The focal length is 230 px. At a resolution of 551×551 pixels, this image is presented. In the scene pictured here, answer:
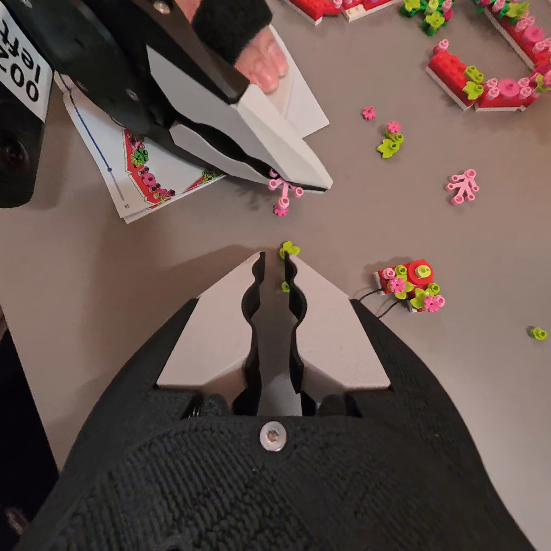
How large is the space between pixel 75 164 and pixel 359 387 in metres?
0.233

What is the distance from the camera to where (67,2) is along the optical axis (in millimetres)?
86

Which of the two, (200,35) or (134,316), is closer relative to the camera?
(200,35)

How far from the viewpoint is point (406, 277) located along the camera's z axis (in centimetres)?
14.6

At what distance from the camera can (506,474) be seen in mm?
139

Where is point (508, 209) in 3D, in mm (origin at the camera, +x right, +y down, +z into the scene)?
(173, -49, 171)

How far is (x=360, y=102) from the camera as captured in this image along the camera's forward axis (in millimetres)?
186

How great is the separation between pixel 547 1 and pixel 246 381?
0.401m

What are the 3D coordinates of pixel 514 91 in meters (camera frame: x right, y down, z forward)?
(0.180, -0.138, 0.174)

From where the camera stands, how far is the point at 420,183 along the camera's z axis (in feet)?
0.572

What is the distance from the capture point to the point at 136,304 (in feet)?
0.508

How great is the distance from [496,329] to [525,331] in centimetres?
2.0

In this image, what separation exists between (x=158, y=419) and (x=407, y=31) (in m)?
0.319

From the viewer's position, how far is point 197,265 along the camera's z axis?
0.160m

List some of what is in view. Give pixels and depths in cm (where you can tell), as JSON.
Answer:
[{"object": "dark pink flower", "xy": [281, 210]}, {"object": "instruction booklet", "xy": [143, 166], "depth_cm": 17.2}, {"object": "loose flower", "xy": [368, 112], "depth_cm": 18.2}, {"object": "spare pink branch", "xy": [462, 186], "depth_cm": 17.0}, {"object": "lime stud", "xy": [538, 333], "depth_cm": 15.0}]

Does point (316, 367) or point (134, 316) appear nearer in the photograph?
point (316, 367)

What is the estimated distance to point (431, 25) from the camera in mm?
193

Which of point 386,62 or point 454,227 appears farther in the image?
point 386,62
